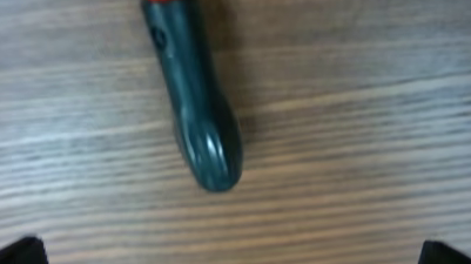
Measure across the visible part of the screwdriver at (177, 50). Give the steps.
Physical size ≈ 1.6 cm
Opposite edges: (158, 57), (206, 41)
Size in pixels = sqrt((206 - 158)^2 + (57 - 41)^2) = 51 px
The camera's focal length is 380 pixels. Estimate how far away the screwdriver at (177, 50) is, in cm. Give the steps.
Depth = focal length * physical size / size in pixels = 380 * 1.6 / 51 = 11.9 cm
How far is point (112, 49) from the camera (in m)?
0.134
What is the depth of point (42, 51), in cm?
13.5
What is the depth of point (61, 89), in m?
0.143
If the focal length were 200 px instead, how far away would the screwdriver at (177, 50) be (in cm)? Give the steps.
Depth = focal length * physical size / size in pixels = 200 * 1.6 / 51 = 6.3 cm
